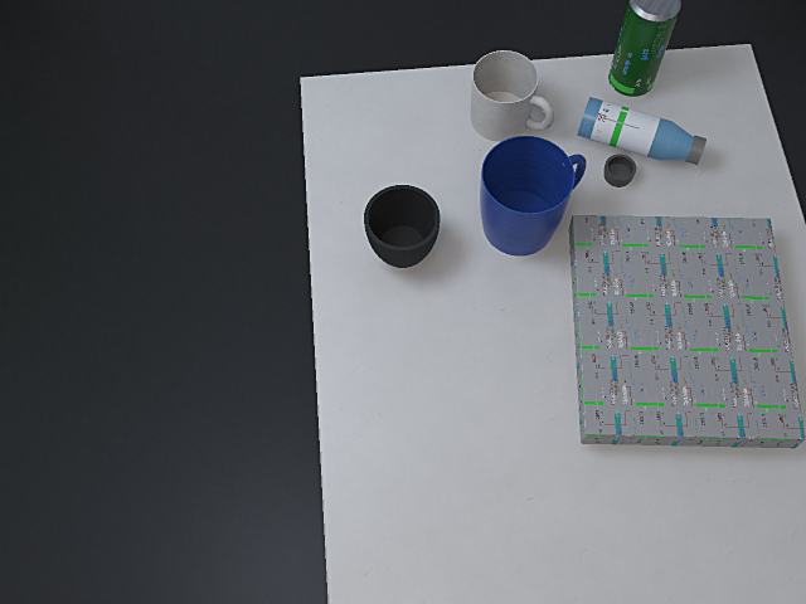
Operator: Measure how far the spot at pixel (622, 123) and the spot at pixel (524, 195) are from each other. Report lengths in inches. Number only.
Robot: 5.2
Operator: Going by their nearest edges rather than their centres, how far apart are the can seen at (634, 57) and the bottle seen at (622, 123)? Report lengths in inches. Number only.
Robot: 1.4
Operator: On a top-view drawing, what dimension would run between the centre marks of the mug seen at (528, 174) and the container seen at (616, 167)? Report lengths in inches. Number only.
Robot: 5.1
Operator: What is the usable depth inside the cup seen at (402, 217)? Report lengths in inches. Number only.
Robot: 2.3
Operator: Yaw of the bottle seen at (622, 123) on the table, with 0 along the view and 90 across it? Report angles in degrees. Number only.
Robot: 68
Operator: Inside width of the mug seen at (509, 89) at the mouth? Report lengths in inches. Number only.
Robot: 2.7
